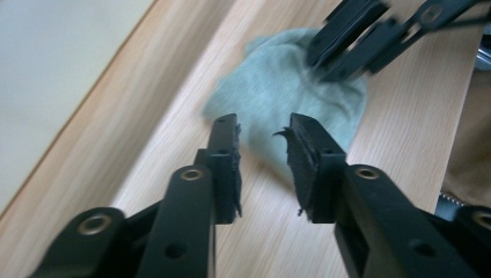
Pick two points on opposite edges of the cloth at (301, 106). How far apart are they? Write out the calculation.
Physical size: about 7.4 cm
Endpoints: (243, 59), (349, 145)
Apparent size = sqrt((349 - 243)^2 + (145 - 59)^2) = 136 px
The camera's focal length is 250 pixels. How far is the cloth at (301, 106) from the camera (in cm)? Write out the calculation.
Depth = focal length * physical size / apparent size = 250 * 7.4 / 136 = 13.6 cm
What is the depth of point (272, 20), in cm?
16.9
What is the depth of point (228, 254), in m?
0.134
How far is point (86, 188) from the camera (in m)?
0.131
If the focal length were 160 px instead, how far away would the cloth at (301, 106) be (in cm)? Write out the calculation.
Depth = focal length * physical size / apparent size = 160 * 7.4 / 136 = 8.7 cm
